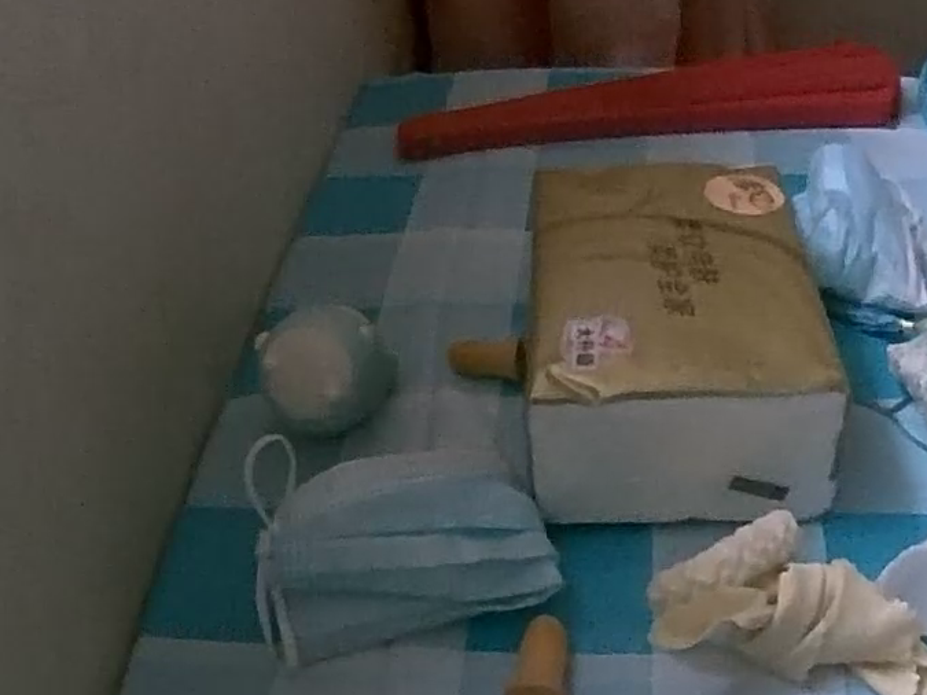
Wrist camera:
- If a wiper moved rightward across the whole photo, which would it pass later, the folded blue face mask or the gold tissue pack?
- The gold tissue pack
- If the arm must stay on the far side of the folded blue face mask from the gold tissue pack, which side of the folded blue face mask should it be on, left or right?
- Left
